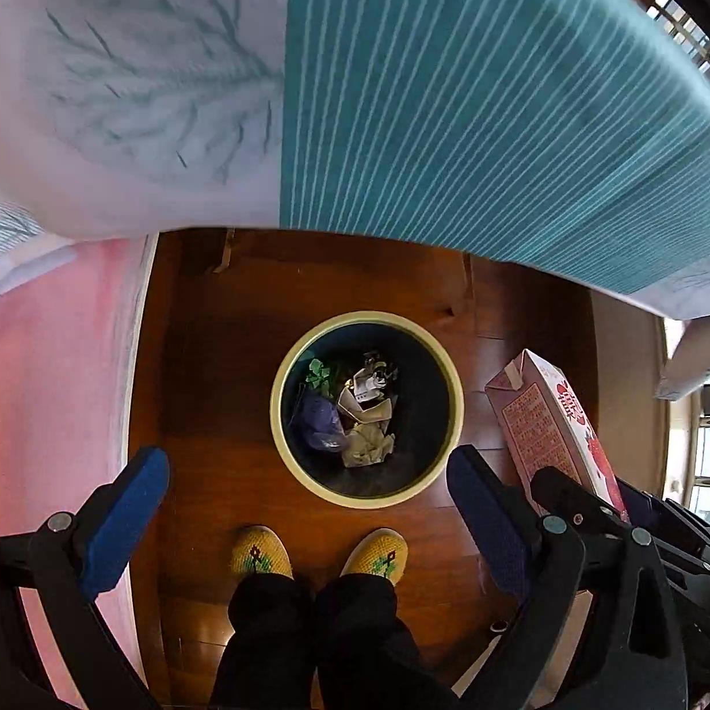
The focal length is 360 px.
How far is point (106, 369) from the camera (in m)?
0.288
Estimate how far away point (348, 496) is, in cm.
39.3
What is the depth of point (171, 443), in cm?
62.3
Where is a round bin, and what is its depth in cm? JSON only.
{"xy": [427, 418], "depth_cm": 50.5}
